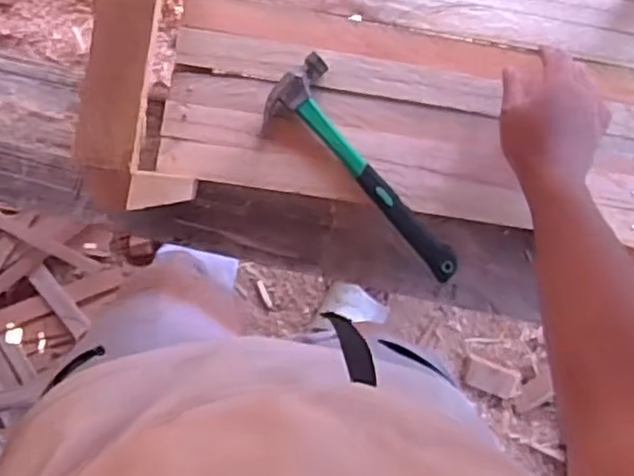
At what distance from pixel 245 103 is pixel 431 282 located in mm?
270

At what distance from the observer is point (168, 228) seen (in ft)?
2.435

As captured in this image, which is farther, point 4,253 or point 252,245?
point 4,253

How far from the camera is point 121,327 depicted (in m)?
0.678

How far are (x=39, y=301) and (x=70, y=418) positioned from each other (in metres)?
0.908

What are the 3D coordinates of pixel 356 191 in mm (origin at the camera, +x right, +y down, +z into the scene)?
(42, -51, 707)

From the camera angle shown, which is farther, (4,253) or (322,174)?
(4,253)

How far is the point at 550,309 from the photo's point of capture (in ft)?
1.656

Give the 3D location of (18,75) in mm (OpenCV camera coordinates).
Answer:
(-309, -172, 723)

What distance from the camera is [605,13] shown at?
2.295 ft

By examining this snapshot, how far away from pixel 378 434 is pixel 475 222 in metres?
0.385

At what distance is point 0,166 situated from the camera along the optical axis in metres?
0.724

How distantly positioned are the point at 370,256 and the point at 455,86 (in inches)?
7.95

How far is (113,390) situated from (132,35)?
274 millimetres

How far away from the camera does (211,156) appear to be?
0.707 metres

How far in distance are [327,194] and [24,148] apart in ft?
1.039

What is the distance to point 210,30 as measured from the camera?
0.691 meters

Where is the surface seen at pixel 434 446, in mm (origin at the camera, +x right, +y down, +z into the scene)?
(66, 113, 394)

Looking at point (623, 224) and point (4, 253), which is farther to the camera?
point (4, 253)

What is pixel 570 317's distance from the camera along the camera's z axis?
489mm

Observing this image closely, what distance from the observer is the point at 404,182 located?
0.706 metres
